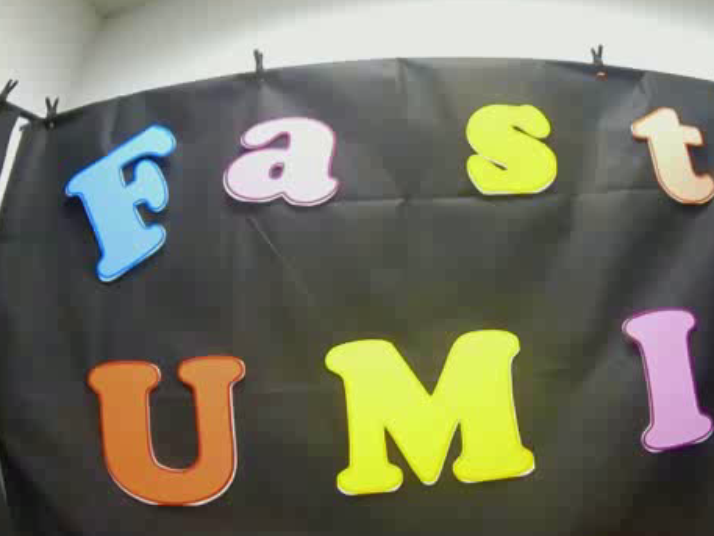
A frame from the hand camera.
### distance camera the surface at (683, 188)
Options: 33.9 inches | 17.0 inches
33.9 inches

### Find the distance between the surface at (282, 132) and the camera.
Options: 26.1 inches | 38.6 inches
38.6 inches

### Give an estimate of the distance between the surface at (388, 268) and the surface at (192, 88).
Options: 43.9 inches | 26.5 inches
26.5 inches

